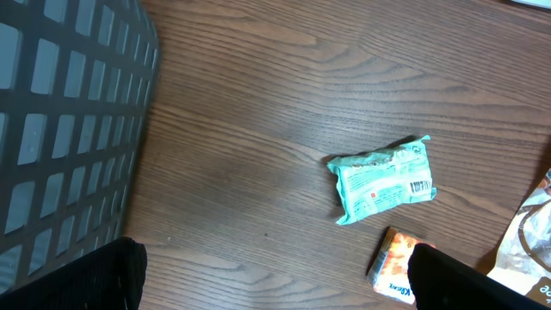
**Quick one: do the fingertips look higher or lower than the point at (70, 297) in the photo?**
Higher

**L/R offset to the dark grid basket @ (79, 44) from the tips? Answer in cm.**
11.1 cm to the left

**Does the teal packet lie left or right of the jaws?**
Right

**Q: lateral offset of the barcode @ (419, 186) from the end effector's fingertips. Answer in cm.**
16.4 cm to the right

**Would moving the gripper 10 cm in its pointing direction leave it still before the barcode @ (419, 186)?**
Yes

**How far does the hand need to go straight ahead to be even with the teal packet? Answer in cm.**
19.8 cm

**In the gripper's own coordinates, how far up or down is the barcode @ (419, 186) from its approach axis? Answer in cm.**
9.9 cm down

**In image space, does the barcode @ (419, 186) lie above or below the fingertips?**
Above

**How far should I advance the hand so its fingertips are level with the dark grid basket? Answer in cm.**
9.7 cm

